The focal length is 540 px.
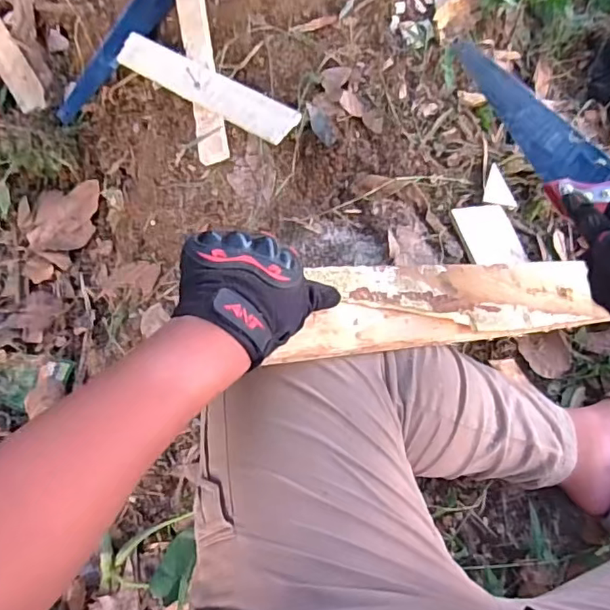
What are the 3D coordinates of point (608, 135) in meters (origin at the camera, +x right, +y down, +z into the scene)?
(0.509, -0.281, 0.887)

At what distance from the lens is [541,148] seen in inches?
25.07

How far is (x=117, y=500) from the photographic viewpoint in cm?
32.3

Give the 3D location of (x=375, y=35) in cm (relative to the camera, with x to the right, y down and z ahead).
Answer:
(11.1, -40.7, 86.1)

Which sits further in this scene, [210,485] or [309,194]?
[309,194]

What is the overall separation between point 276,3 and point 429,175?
354 millimetres

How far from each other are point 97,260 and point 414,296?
57.4 cm

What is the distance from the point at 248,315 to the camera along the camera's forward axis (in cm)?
38.5

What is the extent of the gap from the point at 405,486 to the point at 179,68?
66.4 centimetres

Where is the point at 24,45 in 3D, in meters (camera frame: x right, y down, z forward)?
(-0.500, -0.460, 1.079)

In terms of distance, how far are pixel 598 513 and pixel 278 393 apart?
42.1 centimetres

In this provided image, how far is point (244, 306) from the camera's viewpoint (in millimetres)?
391

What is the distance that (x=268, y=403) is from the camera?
0.472 m

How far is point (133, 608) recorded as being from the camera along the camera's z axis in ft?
2.001

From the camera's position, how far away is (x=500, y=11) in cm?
92.1

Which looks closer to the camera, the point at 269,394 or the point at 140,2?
the point at 269,394

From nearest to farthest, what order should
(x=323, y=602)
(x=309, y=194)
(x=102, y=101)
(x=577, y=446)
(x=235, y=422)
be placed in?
(x=323, y=602) → (x=235, y=422) → (x=577, y=446) → (x=309, y=194) → (x=102, y=101)

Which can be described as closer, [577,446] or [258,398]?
[258,398]

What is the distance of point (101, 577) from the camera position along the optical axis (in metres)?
0.626

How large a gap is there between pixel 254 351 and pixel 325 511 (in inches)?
6.66

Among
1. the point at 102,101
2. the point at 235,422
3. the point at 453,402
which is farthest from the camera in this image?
the point at 102,101

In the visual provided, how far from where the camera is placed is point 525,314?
2.011 ft

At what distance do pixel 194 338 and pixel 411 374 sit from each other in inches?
9.63
